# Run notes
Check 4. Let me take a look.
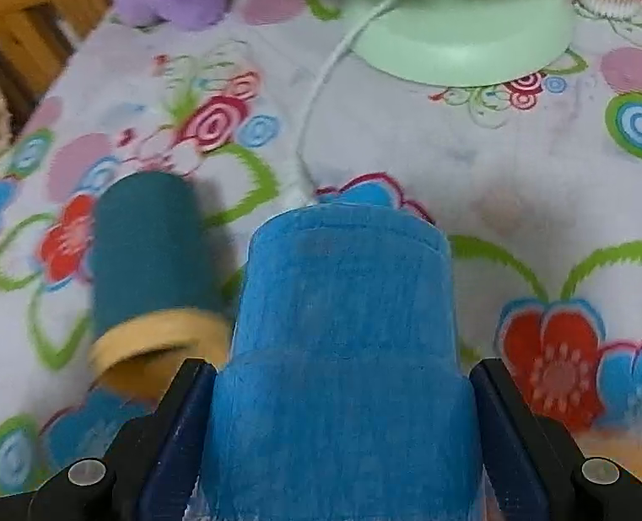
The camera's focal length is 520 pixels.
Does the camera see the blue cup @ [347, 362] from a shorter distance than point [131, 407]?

yes

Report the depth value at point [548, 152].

roughly 27.3 centimetres

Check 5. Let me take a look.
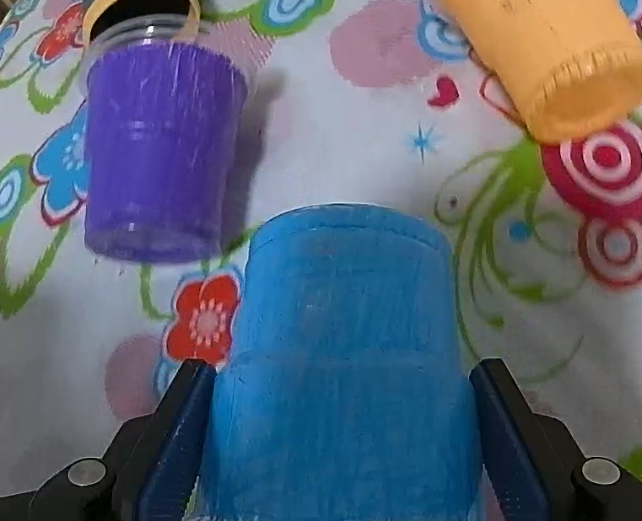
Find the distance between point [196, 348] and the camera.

roughly 19.5 centimetres

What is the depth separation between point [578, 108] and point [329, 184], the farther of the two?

roughly 4.8 centimetres

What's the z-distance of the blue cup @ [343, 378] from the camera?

roughly 9.3 centimetres

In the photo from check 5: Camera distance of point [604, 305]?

roughly 15.4 centimetres

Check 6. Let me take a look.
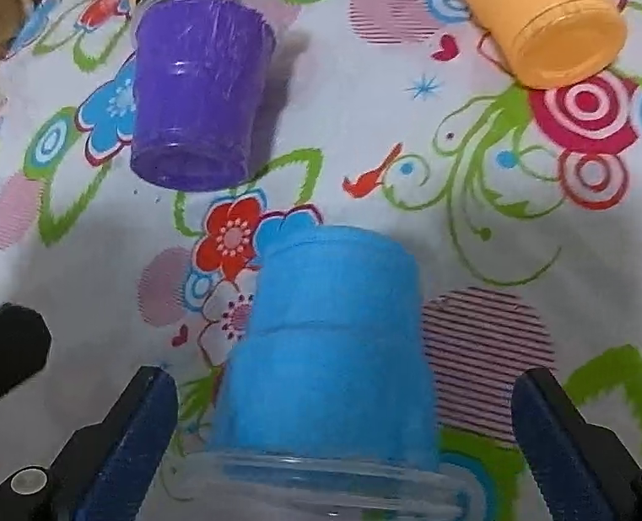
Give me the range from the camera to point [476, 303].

roughly 18.1 centimetres

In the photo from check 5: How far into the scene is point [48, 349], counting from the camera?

roughly 21.8 centimetres

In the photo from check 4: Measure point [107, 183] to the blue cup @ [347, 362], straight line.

roughly 29.8 centimetres

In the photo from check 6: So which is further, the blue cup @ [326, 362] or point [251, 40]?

point [251, 40]

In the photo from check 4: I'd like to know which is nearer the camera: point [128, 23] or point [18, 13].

point [128, 23]

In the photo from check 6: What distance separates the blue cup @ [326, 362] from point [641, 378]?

roughly 11.0 centimetres

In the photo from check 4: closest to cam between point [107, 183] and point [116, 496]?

point [116, 496]

